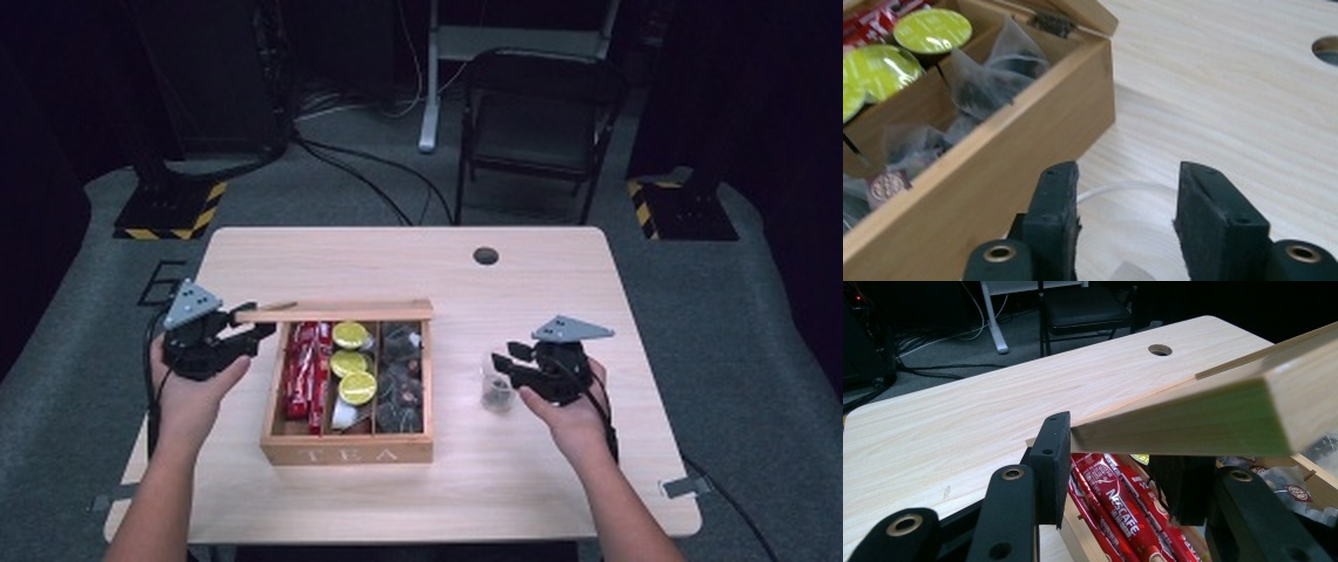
Operator: 0.4 metres — is the surface at [992, 127] closer than that to the camera?
Robot: yes
Operator: 0.1 metres — is the surface at [1083, 174] closer than that to the camera?
Robot: no
Operator: 0.2 metres — is the surface at [861, 59] closer than that to the camera?
Robot: no
Operator: 0.1 metres — is the surface at [866, 267] closer than that to the camera?
Robot: no
Operator: 0.6 metres — is the surface at [1214, 157] closer than that to the camera?
Robot: yes
